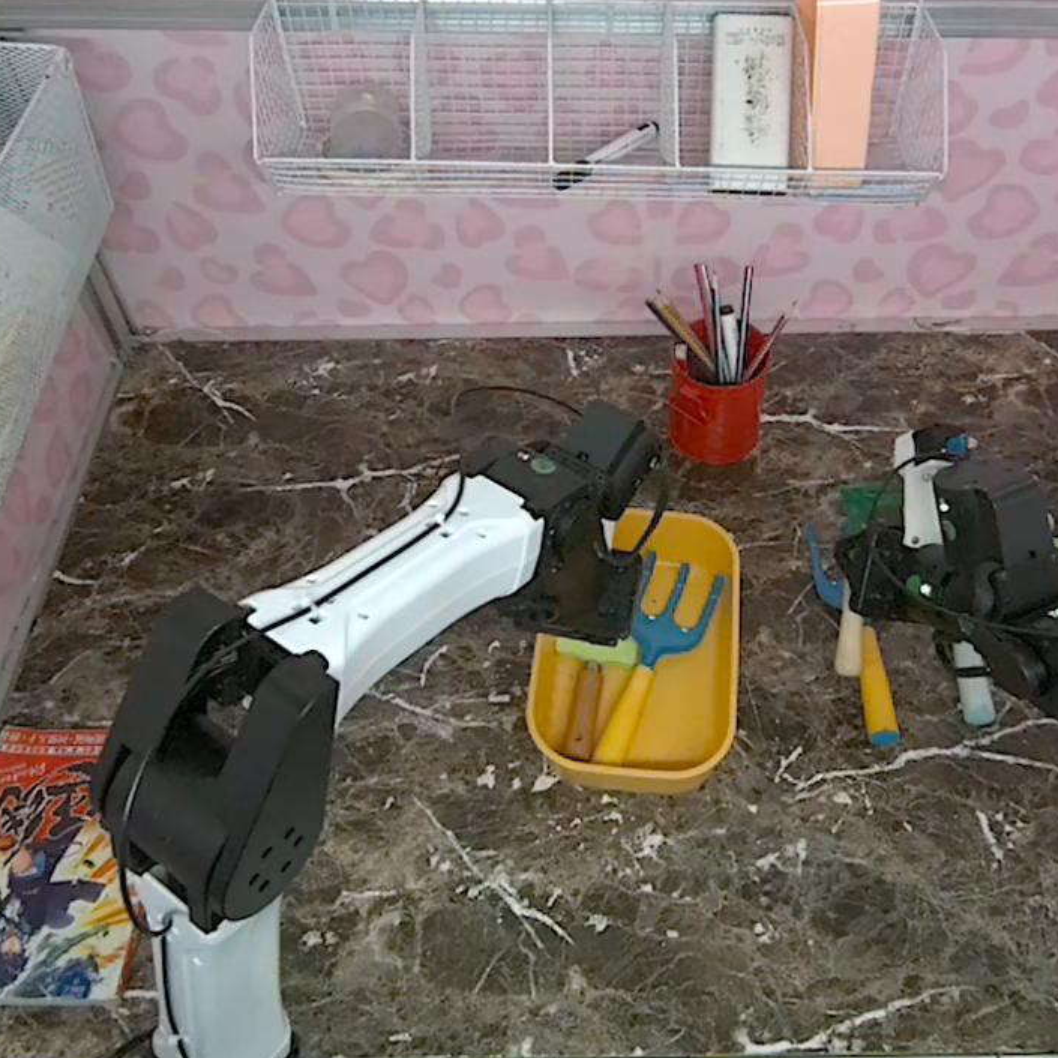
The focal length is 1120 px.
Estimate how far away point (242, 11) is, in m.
0.933
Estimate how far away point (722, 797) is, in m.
0.904
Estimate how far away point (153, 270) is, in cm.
121.0
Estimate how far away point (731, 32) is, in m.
0.937
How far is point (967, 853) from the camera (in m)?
0.877
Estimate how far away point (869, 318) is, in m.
1.269
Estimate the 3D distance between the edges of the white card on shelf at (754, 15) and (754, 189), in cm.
15.1
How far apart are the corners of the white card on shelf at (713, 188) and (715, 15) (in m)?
0.145
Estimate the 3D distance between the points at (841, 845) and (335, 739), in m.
0.519
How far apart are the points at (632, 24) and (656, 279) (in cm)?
32.2
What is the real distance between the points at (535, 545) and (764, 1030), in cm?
42.3
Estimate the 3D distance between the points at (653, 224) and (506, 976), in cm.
71.8
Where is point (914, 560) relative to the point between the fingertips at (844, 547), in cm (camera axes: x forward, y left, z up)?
-11.1, -2.6, 0.2
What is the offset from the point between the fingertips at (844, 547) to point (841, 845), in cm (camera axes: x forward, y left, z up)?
-3.4, 1.0, -23.0
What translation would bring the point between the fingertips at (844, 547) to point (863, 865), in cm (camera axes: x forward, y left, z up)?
-4.6, -0.5, -24.0
